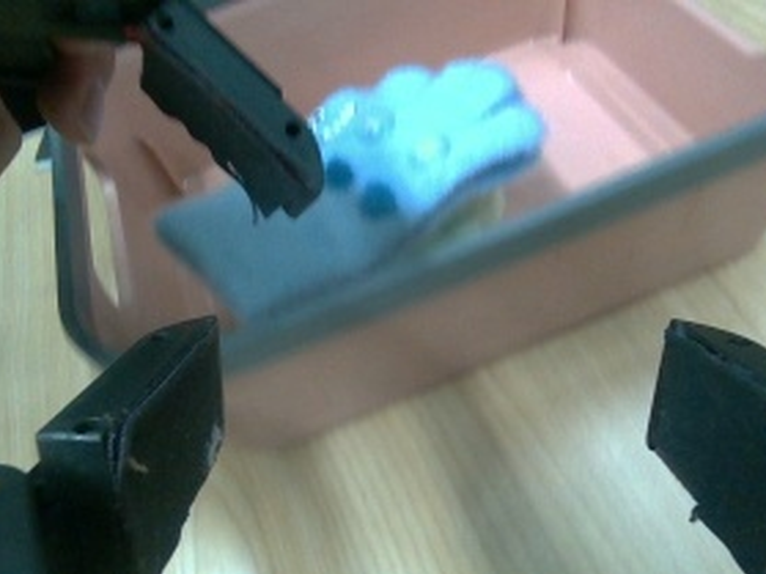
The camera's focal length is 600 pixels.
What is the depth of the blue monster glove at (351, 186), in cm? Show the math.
True size ≈ 12.6 cm
Opposite edges: (211, 285), (508, 77)
Apparent size = √((508 - 211)² + (285 - 77)²) = 363 px
Distance from the camera = focal length × true size / apparent size = 600 × 12.6 / 363 = 20.8 cm
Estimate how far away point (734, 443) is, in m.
0.08
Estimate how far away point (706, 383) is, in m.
0.08
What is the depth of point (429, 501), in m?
0.21
